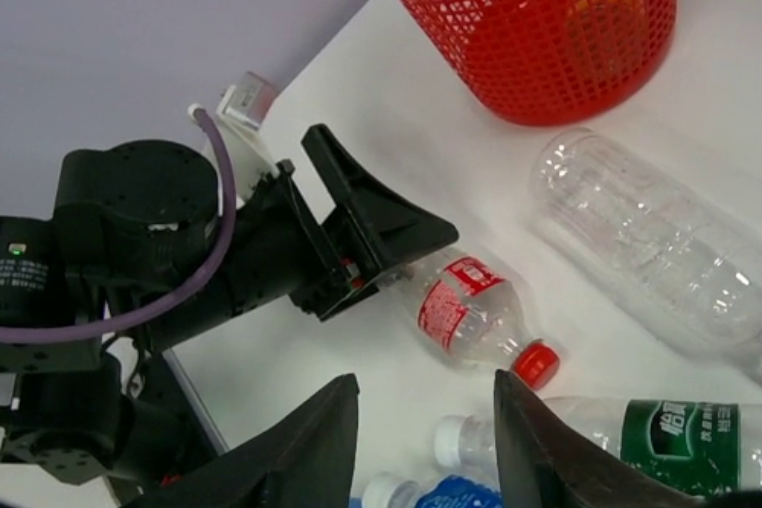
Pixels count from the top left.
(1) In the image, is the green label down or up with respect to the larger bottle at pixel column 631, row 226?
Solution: Down.
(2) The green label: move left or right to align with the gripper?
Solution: Left.
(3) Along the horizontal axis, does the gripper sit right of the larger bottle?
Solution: No.
